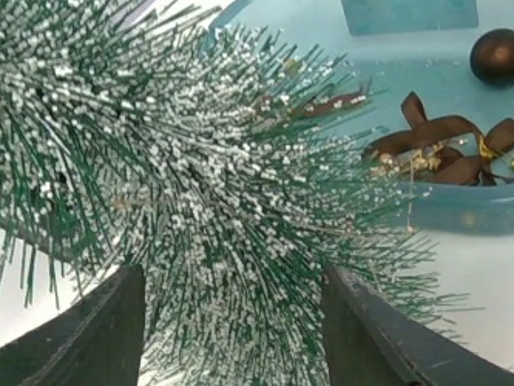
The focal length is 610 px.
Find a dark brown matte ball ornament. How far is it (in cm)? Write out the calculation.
Position in the image: (500, 53)
Edge pixels: (487, 82), (513, 31)
Size in pixels = √((513 − 487)² + (82 − 31)²) = 57 px
Physical size ≈ 4.6 cm
Depth = focal length × physical size ÷ size in pixels = 610 × 4.6 ÷ 57 = 49.2 cm
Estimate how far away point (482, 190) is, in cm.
38.9
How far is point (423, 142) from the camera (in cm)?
49.6
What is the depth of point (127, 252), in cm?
15.7
